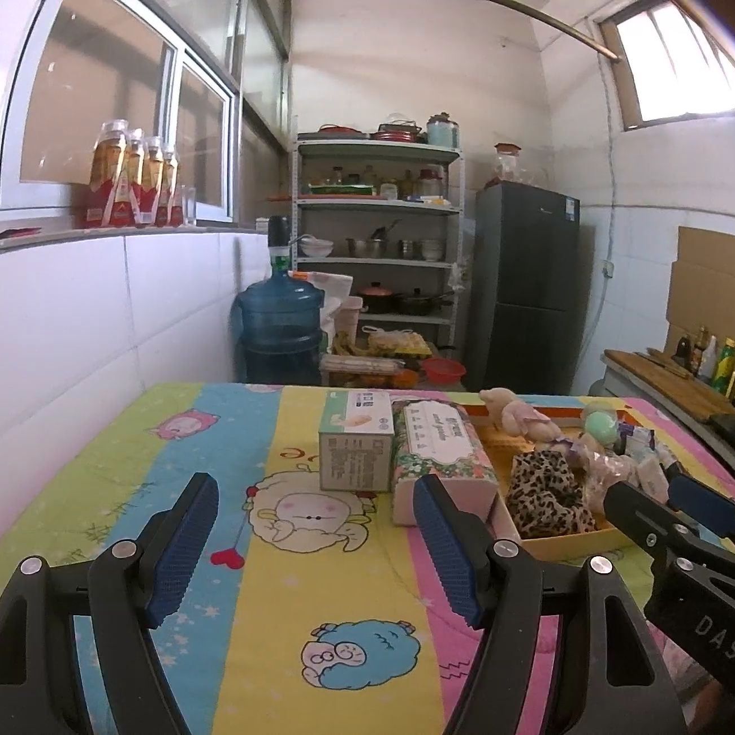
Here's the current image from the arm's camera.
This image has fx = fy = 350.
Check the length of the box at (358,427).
4.0 inches
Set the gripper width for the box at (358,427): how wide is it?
2.4 inches
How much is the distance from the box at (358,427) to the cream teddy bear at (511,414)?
7.2 inches
